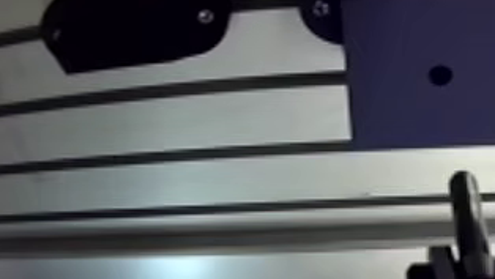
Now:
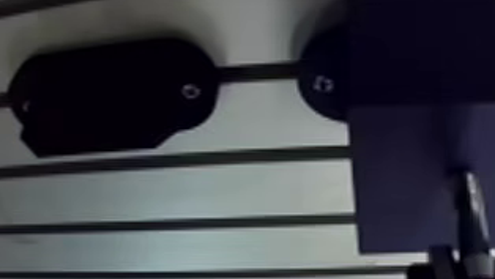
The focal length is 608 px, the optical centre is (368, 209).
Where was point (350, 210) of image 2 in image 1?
[347, 137]
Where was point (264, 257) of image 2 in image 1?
[266, 188]
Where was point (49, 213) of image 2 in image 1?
[68, 147]
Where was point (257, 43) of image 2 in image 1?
out of view
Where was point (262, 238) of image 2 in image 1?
[265, 168]
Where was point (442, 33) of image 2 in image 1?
out of view
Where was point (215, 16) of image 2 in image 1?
out of view
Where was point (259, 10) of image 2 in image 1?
out of view
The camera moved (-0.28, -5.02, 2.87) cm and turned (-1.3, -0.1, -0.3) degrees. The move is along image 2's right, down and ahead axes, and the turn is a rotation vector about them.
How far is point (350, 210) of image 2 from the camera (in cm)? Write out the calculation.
Same point in image 1: (347, 137)
Lens distortion: small
Corrected for the turn = (347, 137) rotated by (1.3, 0.1, 0.3) degrees = (348, 123)
Shift in y = 123 - 210 = -87 px
Pixels from centre = 123 - 209 = -86 px
Depth = (focal length * move down - pixels from centre * move ahead) / shift = (608 * (-5.02) - (-86) * 2.87) / (-87) = (-3052.16 - (-246.82)) / (-87) = -2805.34 / (-87) = 32.2 cm
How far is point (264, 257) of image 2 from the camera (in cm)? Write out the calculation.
Same point in image 1: (266, 188)
Lens distortion: small
Corrected for the turn = (266, 188) rotated by (1.3, 0.1, 0.3) degrees = (267, 174)
Shift in y = 174 - 257 = -83 px
Pixels from centre = 174 - 209 = -35 px
Depth = (focal length * move down - pixels from centre * move ahead) / shift = (608 * (-5.02) - (-35) * 2.87) / (-83) = (-3052.16 - (-100.45)) / (-83) = -2951.71 / (-83) = 35.6 cm
